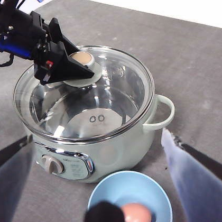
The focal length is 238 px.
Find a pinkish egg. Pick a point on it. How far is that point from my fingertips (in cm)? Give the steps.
Where the fingertips would meet: pixel (100, 140), depth ≈ 13.4 cm
Pinkish egg: pixel (137, 212), depth ≈ 35.3 cm
Forward = object depth - fingertip depth = 35.3 - 13.4 = 21.9 cm
Right of the fingertips ≈ 5.3 cm
Down from the fingertips ≈ 14.9 cm
Straight-line distance = √(forward² + right² + down²) = √(21.9² + 5.3² + 14.9²) = 27.0 cm
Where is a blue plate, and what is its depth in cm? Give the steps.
Position in the image: (102, 195)
Edge pixels: (95, 187), (169, 201)
Apparent size = √((169 - 95)² + (201 - 187)²) = 75 px
Physical size ≈ 11.2 cm
Distance = focal length × physical size / apparent size = 238 × 11.2 / 75 = 35.5 cm
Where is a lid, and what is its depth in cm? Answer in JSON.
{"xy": [102, 100], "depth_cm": 51.3}
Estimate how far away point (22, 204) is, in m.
0.418
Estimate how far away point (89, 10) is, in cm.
94.8
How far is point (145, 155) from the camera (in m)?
0.463
